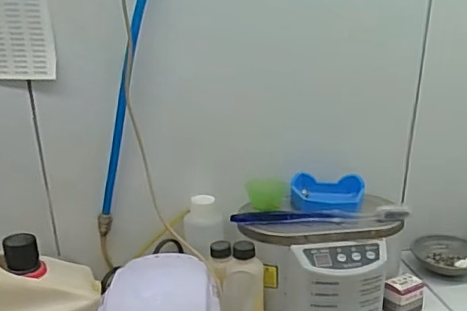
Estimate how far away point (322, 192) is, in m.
0.570
